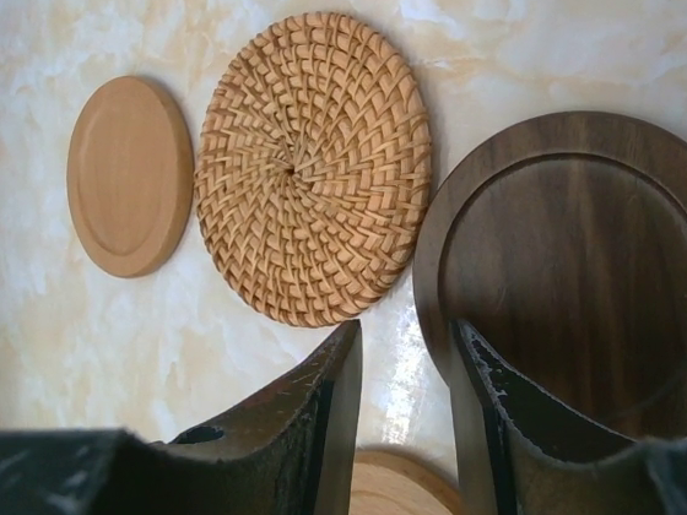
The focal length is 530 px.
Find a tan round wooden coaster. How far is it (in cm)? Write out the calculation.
Location: (128, 173)
Endpoints: (130, 76), (130, 276)
Apparent size = 276 - 76 = 200 px
Actual size ≈ 8.8 cm
Depth = focal length · actual size / apparent size = 530 · 8.8 / 200 = 23.3 cm
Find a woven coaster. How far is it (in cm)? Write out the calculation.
Location: (313, 168)
Endpoints: (289, 322), (338, 15)
Apparent size = √((338 - 289)² + (322 - 15)²) = 311 px
Actual size ≈ 10.5 cm
Depth = focal length · actual size / apparent size = 530 · 10.5 / 311 = 17.9 cm
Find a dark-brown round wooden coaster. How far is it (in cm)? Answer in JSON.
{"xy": [590, 254], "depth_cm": 13.4}
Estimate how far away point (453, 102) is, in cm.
15.8
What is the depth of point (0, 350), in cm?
32.3
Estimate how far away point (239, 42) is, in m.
0.204
